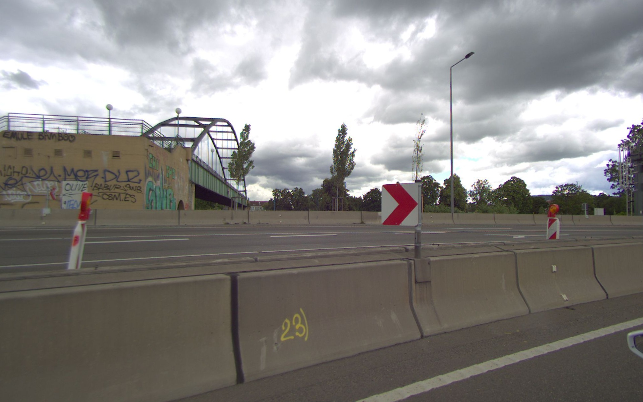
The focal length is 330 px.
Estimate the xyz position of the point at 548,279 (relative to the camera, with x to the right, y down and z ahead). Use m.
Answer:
(3.45, 1.12, 5.07)

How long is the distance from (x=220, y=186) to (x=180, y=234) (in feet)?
130

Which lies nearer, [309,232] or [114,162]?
[309,232]

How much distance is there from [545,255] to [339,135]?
19.0 metres

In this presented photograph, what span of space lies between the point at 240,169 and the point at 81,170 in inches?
328

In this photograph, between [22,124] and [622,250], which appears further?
[22,124]

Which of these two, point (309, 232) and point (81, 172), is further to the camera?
point (81, 172)

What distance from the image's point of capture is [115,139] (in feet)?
56.5

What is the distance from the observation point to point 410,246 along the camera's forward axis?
1051 cm

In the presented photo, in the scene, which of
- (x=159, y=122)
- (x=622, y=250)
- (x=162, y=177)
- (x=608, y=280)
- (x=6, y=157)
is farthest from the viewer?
(x=159, y=122)

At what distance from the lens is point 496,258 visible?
459cm

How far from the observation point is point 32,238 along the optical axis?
14.8ft

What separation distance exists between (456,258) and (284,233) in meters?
9.77

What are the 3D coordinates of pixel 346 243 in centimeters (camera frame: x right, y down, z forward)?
(74, 128, 1100)

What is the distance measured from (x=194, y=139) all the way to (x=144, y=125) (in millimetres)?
14771

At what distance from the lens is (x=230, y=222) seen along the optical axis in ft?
56.6

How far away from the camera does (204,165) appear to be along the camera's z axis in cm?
3831

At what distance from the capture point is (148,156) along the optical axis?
18.4 meters

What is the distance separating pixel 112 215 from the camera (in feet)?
50.6

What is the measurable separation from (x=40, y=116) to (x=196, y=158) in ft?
55.7

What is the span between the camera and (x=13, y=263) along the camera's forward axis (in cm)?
441

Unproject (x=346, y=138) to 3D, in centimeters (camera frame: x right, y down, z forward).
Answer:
(155, -440, 2317)

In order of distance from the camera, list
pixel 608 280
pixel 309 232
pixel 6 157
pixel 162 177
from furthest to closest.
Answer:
pixel 162 177
pixel 6 157
pixel 309 232
pixel 608 280
